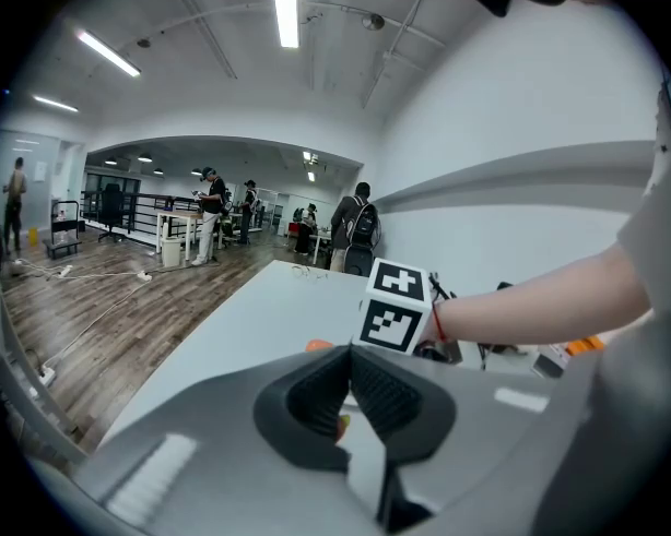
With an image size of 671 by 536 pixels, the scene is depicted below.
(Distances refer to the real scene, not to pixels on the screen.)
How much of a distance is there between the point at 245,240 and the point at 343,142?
3.050 m

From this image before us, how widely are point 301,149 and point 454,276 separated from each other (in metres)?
2.527

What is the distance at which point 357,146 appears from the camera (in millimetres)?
2109

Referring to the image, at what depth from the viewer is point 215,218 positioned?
217.6 cm

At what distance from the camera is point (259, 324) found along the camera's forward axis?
0.338m

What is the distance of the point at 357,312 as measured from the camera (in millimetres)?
501

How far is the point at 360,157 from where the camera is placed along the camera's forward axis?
84.83 inches

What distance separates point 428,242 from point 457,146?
676mm

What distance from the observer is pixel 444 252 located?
3.115 feet

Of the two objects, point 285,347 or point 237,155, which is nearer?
point 285,347

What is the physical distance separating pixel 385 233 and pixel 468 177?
1.193 metres

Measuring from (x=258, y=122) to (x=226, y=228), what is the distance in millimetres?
1788

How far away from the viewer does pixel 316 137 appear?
1.996 meters

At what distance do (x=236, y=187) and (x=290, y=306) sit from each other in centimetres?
485.2

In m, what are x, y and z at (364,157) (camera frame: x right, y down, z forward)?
(0.423, -1.657, 2.163)

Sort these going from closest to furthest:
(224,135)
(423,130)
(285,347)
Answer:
(285,347), (423,130), (224,135)

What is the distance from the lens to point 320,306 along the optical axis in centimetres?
49.2

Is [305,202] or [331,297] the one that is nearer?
[331,297]

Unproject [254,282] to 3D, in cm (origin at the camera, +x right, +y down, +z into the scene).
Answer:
(-27.6, 4.9, 53.0)

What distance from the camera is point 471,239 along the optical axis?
744 mm

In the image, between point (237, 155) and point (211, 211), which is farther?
point (237, 155)

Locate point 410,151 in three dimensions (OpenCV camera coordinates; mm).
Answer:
(678, -1073, 1229)

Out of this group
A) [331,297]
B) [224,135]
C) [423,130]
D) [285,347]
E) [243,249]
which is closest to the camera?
[285,347]
